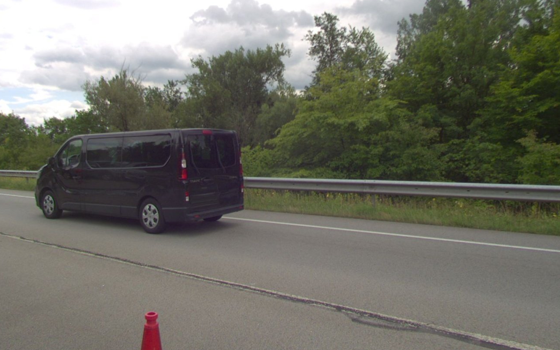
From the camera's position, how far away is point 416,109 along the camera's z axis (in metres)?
17.4

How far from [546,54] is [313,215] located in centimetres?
975

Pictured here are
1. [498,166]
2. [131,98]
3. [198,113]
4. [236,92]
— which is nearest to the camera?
[498,166]

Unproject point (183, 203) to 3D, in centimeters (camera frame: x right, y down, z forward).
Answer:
(-165, 48, 732)

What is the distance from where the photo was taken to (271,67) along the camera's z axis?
72770 mm

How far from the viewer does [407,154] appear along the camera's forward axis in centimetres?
1315

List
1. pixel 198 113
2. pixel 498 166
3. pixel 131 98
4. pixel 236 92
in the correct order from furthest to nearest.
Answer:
pixel 236 92, pixel 198 113, pixel 131 98, pixel 498 166

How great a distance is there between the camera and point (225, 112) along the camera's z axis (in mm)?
62317

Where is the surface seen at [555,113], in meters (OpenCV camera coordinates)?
(8.47, -1.88, 14.20)

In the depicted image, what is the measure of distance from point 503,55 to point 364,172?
6.48 metres

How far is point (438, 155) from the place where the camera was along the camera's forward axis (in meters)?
13.9

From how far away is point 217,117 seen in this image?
61.1 m

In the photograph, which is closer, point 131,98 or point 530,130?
point 530,130

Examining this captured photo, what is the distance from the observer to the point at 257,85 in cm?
7177

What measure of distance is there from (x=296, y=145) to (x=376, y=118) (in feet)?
10.7

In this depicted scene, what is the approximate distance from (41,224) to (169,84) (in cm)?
6460

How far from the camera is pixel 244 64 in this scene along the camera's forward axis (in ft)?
236

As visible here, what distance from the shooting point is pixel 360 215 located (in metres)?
9.94

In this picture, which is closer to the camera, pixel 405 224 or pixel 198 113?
pixel 405 224

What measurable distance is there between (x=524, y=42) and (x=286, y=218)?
12597 mm

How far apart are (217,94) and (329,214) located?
172ft

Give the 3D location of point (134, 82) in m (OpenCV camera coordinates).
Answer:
(-15.41, -9.58, 44.39)

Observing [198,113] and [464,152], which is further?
[198,113]
